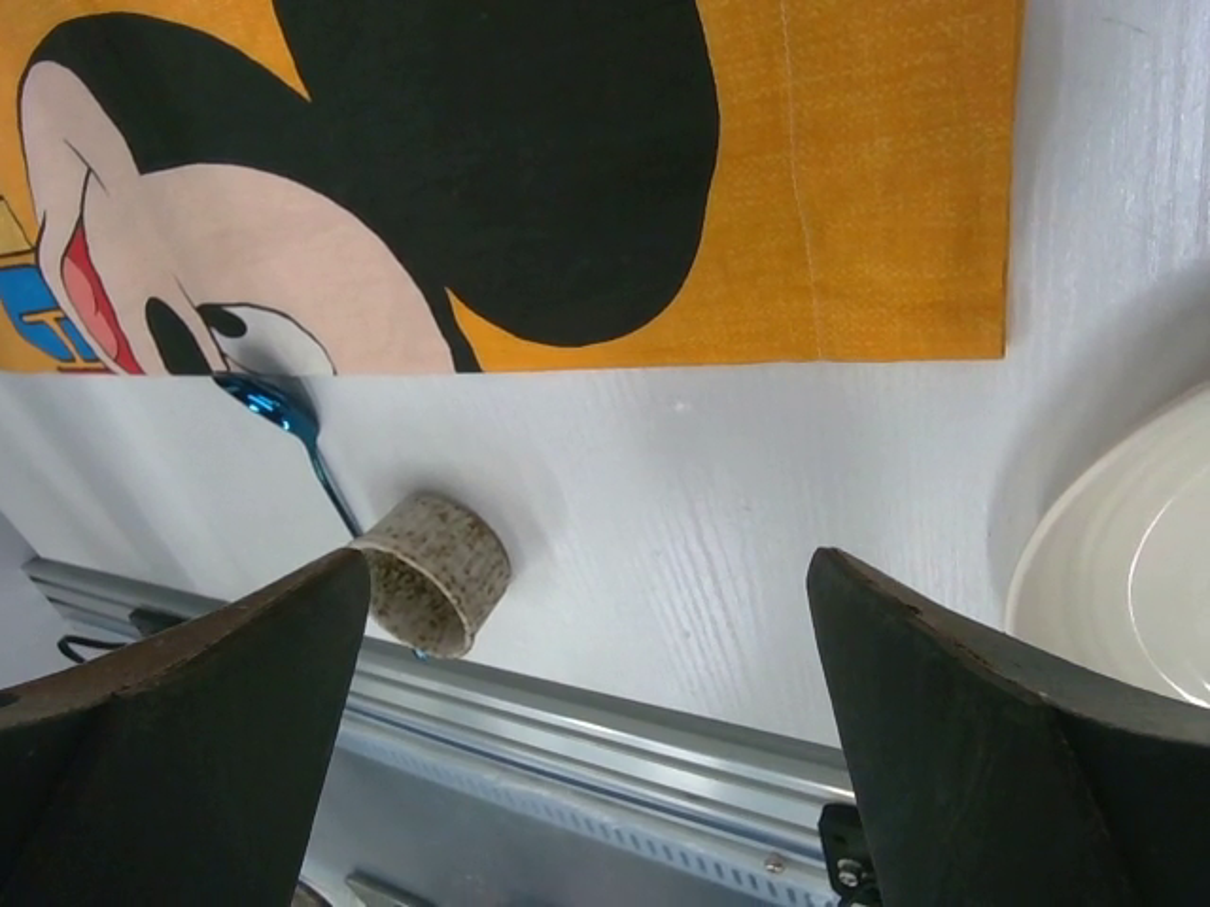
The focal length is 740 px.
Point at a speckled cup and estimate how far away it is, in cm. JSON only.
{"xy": [439, 562], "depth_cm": 31.1}
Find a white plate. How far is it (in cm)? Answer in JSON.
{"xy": [1110, 584], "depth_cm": 20.7}
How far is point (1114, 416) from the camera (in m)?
0.184
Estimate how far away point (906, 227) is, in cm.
17.6
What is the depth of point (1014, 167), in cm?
16.2
